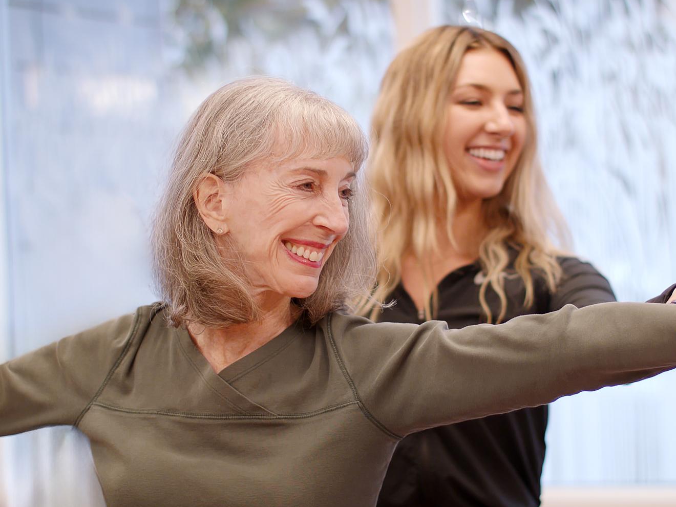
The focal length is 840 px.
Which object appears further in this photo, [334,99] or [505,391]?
[334,99]

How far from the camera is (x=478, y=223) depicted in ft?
5.77

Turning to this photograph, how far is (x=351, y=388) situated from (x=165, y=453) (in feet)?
0.85

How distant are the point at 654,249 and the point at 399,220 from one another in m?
1.00

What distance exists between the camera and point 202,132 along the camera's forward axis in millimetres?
1165

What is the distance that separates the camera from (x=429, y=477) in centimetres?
149

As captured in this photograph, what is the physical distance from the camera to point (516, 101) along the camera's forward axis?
1.71 meters

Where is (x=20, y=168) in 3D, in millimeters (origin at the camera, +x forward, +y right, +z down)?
(2962, -1077, -289)

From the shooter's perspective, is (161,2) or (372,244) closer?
(372,244)

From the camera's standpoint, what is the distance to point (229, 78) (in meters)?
2.79

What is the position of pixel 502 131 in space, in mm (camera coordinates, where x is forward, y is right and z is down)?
(1642, 325, -241)

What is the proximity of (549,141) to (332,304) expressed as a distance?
57.2 inches

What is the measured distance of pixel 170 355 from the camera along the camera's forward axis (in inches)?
47.8

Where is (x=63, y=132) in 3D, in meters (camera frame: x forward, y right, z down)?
(2.91, -0.92, -0.41)

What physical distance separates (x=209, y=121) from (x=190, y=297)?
243 millimetres

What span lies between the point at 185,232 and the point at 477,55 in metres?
0.80

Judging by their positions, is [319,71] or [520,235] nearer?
[520,235]

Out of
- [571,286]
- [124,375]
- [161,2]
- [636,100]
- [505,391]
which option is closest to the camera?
[505,391]

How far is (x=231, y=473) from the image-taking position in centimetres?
108

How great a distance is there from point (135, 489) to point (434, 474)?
0.58 metres

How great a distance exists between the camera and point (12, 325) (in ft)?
9.74

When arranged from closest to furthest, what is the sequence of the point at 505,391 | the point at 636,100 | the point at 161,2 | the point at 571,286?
the point at 505,391, the point at 571,286, the point at 636,100, the point at 161,2

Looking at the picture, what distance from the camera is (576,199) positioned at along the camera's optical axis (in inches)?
95.1
